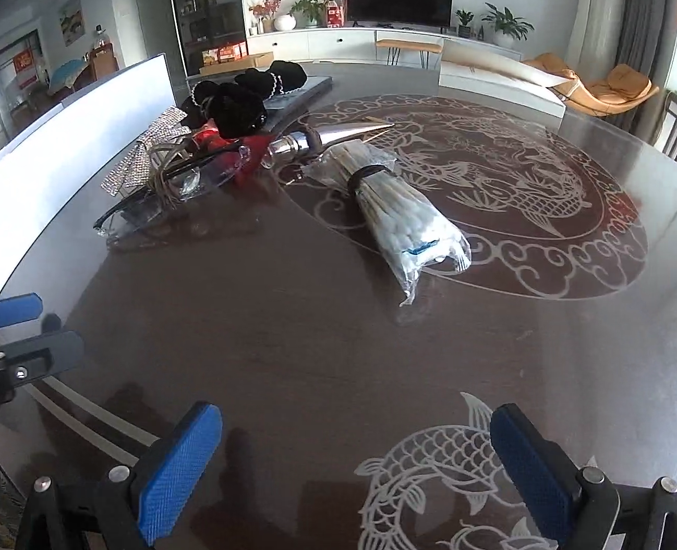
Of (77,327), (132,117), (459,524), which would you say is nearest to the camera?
(459,524)

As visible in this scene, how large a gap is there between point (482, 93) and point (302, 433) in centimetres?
51.1

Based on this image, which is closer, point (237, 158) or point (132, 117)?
point (237, 158)

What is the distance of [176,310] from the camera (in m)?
0.160

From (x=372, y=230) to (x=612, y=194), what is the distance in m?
0.281

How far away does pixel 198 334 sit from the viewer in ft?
0.489

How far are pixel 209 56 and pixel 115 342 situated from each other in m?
3.265

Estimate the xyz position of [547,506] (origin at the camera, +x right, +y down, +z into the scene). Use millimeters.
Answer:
(54, 57, 53)

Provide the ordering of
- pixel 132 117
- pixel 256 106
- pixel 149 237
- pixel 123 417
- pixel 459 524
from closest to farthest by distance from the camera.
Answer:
1. pixel 459 524
2. pixel 123 417
3. pixel 149 237
4. pixel 256 106
5. pixel 132 117

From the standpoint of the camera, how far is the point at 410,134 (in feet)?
0.940

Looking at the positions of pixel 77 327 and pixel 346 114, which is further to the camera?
pixel 346 114

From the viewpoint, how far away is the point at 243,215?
0.209 metres

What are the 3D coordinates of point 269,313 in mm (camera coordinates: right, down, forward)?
(-34, 19, 156)

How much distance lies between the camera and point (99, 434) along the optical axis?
4.38 inches

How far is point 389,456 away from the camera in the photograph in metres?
0.109

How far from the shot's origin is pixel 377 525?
0.091 m

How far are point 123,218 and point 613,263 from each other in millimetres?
387

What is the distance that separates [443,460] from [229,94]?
0.331m

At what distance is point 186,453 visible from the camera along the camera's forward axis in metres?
0.078

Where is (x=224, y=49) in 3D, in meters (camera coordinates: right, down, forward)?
(-1.062, -2.111, 2.301)

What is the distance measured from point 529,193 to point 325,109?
0.781ft

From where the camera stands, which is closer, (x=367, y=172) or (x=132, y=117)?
(x=367, y=172)

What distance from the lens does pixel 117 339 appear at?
14.8cm
